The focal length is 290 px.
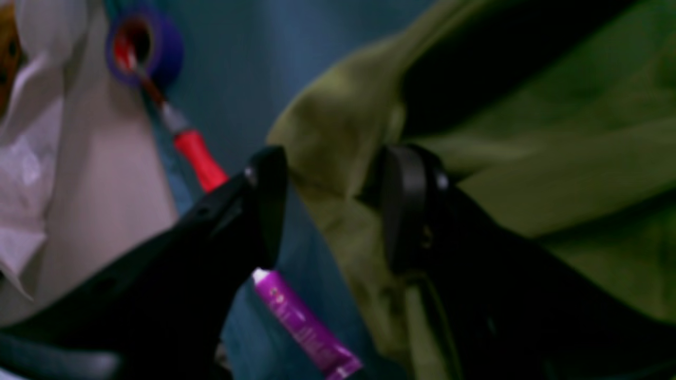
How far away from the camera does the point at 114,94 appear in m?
0.210

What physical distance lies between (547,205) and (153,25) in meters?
0.227

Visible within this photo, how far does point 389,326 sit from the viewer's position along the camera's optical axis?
125 millimetres

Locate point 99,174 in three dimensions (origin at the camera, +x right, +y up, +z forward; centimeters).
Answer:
(-18.9, 1.4, 22.0)

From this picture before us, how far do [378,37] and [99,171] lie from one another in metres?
0.229

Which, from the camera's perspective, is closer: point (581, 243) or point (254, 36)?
point (581, 243)

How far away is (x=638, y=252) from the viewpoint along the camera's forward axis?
4.31 inches

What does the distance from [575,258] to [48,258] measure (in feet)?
1.269

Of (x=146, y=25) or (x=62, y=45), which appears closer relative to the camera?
(x=146, y=25)

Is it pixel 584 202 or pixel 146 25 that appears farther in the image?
pixel 146 25

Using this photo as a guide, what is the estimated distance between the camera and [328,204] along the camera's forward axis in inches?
5.40

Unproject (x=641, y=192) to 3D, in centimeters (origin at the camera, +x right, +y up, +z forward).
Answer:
(10.4, 0.0, 9.8)

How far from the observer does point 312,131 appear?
0.426 ft

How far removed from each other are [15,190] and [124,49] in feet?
0.572

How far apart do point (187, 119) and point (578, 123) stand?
8.17 inches

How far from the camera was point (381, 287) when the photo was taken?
12.6 cm

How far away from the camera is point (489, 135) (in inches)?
4.70

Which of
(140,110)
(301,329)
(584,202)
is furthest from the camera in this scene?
(140,110)

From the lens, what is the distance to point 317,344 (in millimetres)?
150

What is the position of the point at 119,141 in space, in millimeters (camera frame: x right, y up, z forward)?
(-165, 38, 210)

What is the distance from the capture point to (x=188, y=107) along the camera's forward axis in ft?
0.597

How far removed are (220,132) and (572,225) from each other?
0.181 m

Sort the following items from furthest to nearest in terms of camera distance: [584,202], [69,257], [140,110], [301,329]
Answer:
[69,257], [140,110], [301,329], [584,202]
